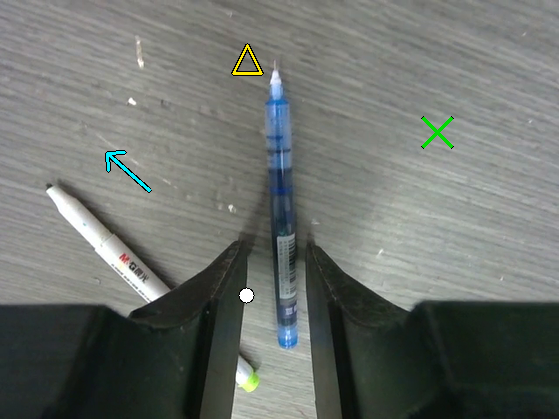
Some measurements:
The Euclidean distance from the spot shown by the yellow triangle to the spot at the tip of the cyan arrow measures 0.07 m.
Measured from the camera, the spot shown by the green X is 0.13 m away.
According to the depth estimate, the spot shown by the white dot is 0.16 m from the camera.
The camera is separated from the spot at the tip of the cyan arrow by 0.14 m.
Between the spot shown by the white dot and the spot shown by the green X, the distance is 0.11 m.
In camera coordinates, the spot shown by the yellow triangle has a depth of 0.13 m.
